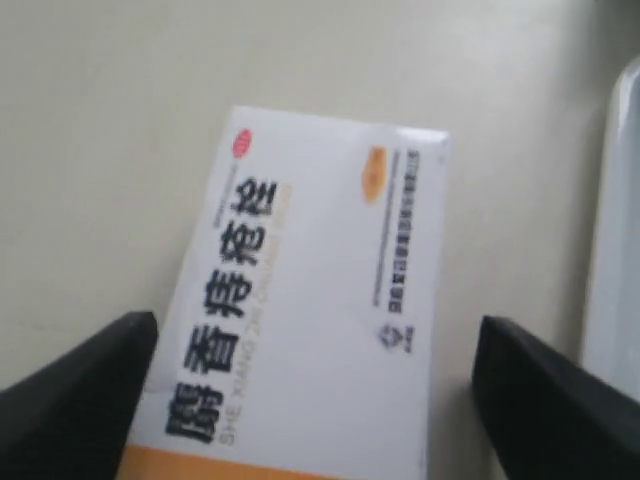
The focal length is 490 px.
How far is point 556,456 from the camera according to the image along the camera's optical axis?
0.278 ft

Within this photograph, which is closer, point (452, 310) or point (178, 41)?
point (452, 310)

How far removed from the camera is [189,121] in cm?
16.8

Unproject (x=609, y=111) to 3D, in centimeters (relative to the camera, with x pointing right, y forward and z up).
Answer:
(8.9, 15.2, 3.2)

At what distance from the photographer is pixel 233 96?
0.560 feet

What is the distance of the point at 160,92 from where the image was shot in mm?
174

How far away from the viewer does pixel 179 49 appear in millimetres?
182

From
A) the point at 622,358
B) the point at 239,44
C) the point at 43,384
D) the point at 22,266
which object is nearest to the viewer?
the point at 43,384

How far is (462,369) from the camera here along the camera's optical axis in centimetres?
12.7

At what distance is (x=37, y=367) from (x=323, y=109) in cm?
11.4

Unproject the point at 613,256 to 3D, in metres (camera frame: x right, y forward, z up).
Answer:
(0.080, 0.134, -0.010)

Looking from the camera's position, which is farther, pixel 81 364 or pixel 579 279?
pixel 579 279

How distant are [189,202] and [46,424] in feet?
0.29

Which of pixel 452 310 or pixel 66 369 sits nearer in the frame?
pixel 66 369

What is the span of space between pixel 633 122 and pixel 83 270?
170mm

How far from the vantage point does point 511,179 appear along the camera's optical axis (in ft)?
0.49

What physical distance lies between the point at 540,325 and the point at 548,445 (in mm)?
47

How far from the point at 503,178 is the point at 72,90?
0.488 feet

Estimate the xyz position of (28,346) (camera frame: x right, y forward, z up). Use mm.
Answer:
(-81, 138, -36)

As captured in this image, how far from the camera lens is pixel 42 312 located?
0.468 feet

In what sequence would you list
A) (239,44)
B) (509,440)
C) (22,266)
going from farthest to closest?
1. (239,44)
2. (22,266)
3. (509,440)

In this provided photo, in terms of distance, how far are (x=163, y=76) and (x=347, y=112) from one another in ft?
0.22

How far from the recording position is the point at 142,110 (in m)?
0.17
